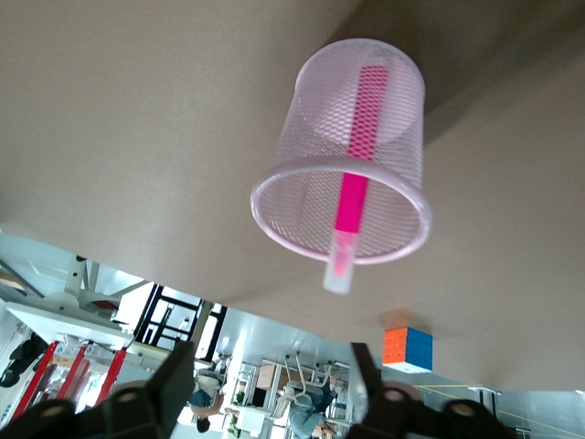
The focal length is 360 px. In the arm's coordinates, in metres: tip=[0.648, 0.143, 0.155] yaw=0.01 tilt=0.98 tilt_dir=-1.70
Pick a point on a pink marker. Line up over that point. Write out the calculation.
Pink marker: pixel (352, 187)
Spot straight below the gripper: (310, 188)
Error right in the picture ≈ 0.024 m
Error up in the picture ≈ 0.005 m
Picture right, in the arm's axes = (cos(yaw), sin(yaw)) = (cos(0.01), sin(0.01)) = (1.000, 0.010)
Picture up, in the arm's axes = (-sin(yaw), cos(yaw)) = (-0.010, 1.000)
Move = error right × picture right + error up × picture up = 0.024 × (1.000, 0.010) + 0.005 × (-0.010, 1.000) = (0.024, 0.005) m
New position = tip + move = (0.648, 0.143) + (0.024, 0.005) = (0.672, 0.148) m
Distance to move = √(0.024² + 0.005²) = 0.025 m
Already lined up (within 0.02 m)? 0.025 ≥ 0.02, so no
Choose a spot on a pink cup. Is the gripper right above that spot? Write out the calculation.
Pink cup: pixel (343, 155)
Spot straight below the gripper: (310, 188)
Error right in the picture ≈ 0.017 m
Error up in the picture ≈ 0.059 m
Picture right, in the arm's axes = (cos(yaw), sin(yaw)) = (cos(0.01), sin(0.01)) = (1.000, 0.010)
Picture up, in the arm's axes = (-sin(yaw), cos(yaw)) = (-0.010, 1.000)
Move = error right × picture right + error up × picture up = 0.017 × (1.000, 0.010) + 0.059 × (-0.010, 1.000) = (0.016, 0.059) m
New position = tip + move = (0.648, 0.143) + (0.016, 0.059) = (0.664, 0.202) m
Distance to move = √(0.016² + 0.059²) = 0.061 m
Lined up (within 0.02 m)? 0.061 ≥ 0.02, so no
